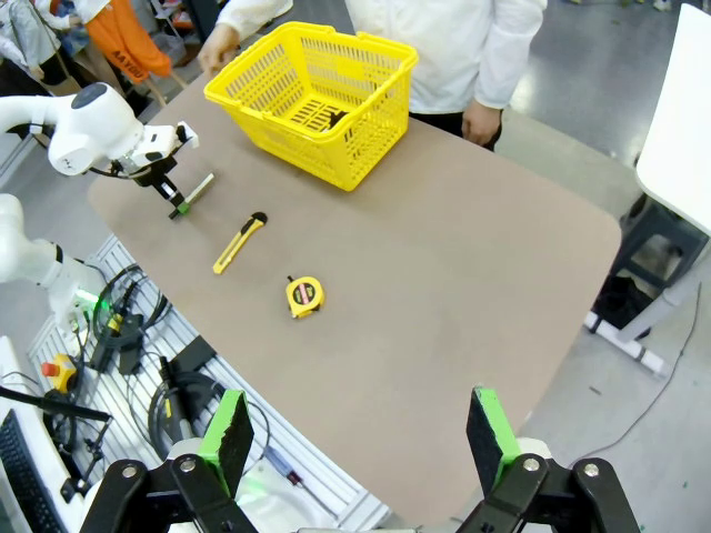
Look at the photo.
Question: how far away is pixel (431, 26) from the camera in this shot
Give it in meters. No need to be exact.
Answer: ~0.66 meters

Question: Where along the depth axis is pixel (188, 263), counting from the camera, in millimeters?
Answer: ~754 millimeters

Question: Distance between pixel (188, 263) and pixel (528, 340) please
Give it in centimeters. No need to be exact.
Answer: ~63 centimeters

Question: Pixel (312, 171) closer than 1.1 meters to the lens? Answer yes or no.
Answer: Yes

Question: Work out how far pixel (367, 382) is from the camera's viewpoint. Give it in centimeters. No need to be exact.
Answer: ~58 centimeters

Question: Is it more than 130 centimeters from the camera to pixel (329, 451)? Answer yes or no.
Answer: No

